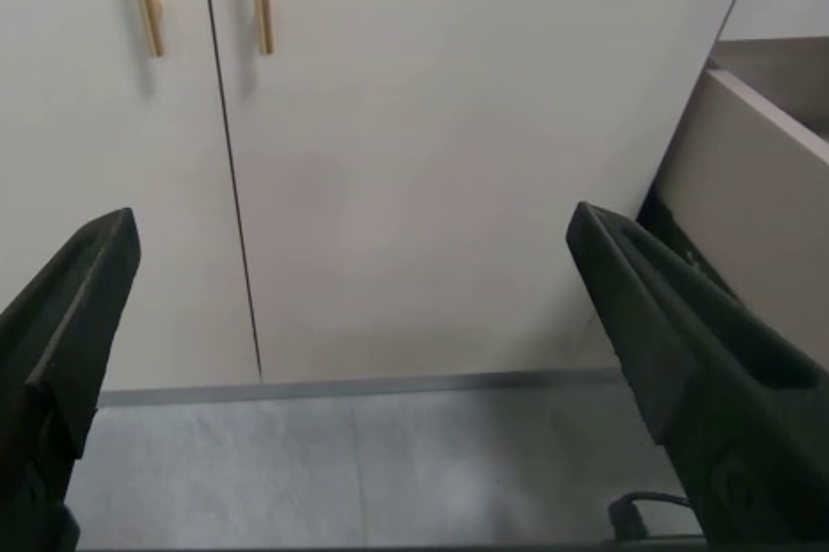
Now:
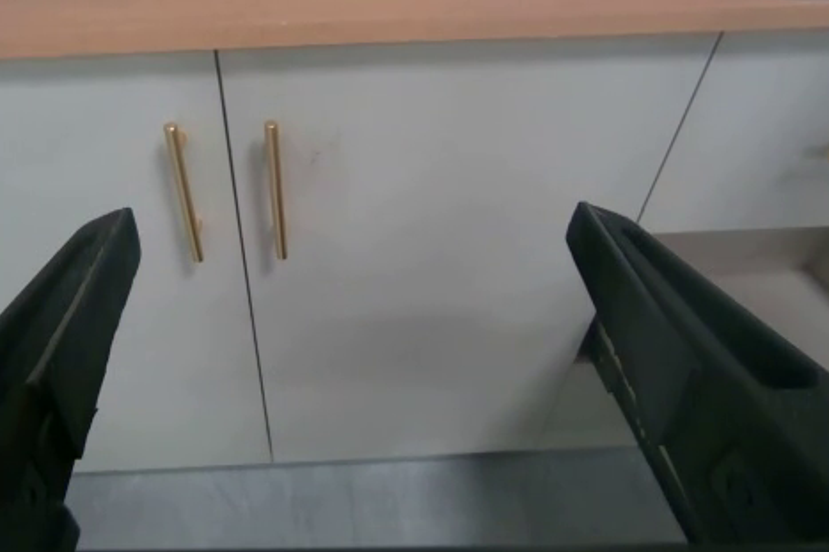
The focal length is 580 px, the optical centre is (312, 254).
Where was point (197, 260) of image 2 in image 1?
[156, 55]
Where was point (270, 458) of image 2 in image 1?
[259, 379]
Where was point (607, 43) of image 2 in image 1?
out of view
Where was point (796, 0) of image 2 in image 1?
out of view
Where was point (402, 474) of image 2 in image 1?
[412, 407]
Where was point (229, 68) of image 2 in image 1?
out of view
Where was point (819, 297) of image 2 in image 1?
out of view
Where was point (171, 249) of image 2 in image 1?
[125, 52]
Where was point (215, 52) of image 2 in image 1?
out of view
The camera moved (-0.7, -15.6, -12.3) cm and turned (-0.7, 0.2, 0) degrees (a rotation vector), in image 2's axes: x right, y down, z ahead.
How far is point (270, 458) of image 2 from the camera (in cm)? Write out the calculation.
In image 1: (259, 379)
Lens distortion: small
With the camera's turn undone = (259, 379) rotated by (0.7, -0.2, 0) degrees = (257, 372)
Shift in y = 372 − 458 = -86 px
Pixels from centre = 372 − 254 = 118 px
Depth = (focal length × move down − pixels from centre × move ahead) ÷ shift = (580 × (-15.6) − 118 × (-12.3)) ÷ (-86) = (-9048 − (-1451.4)) ÷ (-86) = -7596.6 ÷ (-86) = 88.3 cm
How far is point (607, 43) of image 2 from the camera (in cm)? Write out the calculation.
In image 1: out of view, so can't triangulate
Depth by eye ≈ 43.8 cm
